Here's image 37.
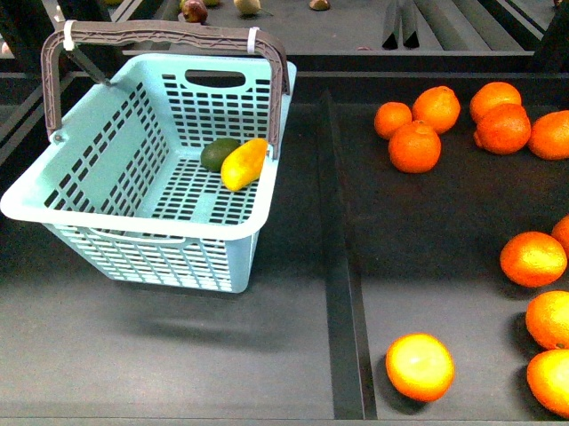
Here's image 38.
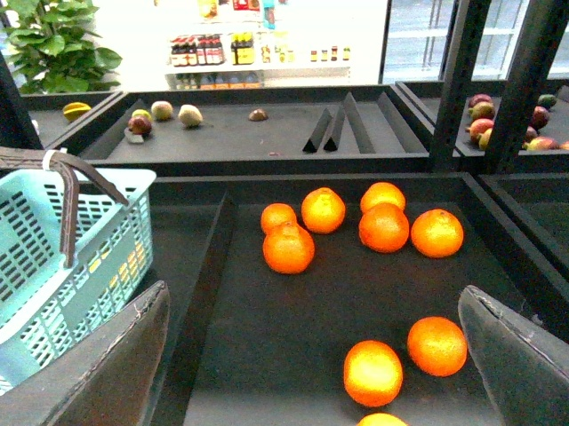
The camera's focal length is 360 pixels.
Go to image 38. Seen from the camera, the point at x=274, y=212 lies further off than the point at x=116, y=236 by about 8.9 in.
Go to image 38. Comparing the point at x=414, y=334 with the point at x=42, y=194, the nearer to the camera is the point at x=414, y=334.
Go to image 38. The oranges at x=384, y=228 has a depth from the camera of 26.9 in.
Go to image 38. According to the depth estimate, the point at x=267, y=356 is 21.5 in from the camera.
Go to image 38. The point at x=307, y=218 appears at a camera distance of 30.3 in.
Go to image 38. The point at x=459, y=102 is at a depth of 31.4 in.
